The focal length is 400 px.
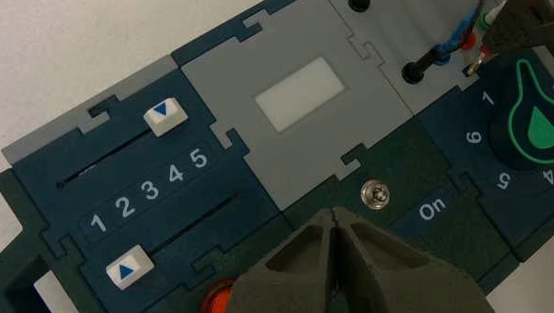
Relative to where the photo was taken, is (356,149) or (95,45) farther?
(95,45)

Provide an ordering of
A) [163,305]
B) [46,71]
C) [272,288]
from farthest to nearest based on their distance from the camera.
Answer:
[46,71] → [163,305] → [272,288]

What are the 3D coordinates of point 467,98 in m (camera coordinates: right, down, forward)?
(0.119, -0.036, 0.243)

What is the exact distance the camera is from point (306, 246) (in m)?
0.094

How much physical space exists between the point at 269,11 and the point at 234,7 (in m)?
0.102

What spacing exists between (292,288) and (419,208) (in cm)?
18.1

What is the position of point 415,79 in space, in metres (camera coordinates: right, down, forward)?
(0.085, -0.047, 0.239)

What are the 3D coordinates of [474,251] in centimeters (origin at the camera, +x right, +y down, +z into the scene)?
(11.6, 5.6, 22.7)

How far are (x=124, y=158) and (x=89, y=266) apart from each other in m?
0.057

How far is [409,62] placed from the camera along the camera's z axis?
24.3 cm

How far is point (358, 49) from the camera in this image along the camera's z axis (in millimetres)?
242

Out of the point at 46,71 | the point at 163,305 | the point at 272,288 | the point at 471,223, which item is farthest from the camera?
the point at 46,71

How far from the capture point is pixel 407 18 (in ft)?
0.816

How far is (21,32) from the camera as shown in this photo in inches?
12.35

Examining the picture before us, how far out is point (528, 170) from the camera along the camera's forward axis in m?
0.233

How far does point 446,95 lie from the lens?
9.53 inches

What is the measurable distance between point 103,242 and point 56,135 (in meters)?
0.062

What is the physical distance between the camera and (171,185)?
8.60 inches

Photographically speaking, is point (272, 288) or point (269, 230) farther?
point (269, 230)

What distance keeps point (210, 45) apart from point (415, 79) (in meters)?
0.123

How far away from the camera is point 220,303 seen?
20.4 cm

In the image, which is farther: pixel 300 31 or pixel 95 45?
pixel 95 45

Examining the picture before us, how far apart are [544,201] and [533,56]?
9.6 cm
